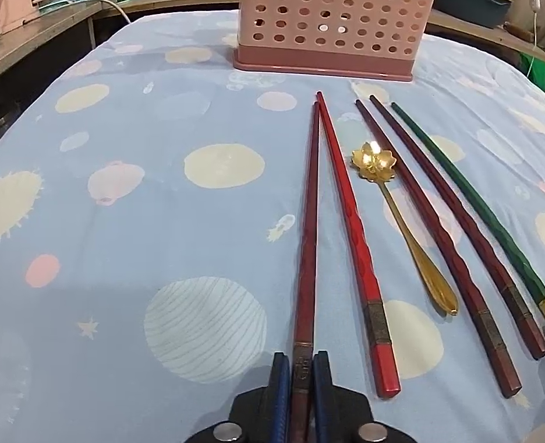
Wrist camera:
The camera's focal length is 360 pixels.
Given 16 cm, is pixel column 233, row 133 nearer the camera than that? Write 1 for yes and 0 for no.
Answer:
0
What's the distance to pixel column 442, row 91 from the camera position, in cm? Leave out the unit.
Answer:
32.2
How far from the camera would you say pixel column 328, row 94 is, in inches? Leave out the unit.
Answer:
11.2
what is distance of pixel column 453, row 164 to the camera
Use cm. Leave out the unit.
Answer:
21.8
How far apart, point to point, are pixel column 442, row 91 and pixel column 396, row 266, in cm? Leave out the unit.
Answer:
25.5
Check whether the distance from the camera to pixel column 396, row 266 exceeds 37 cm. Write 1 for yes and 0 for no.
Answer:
0
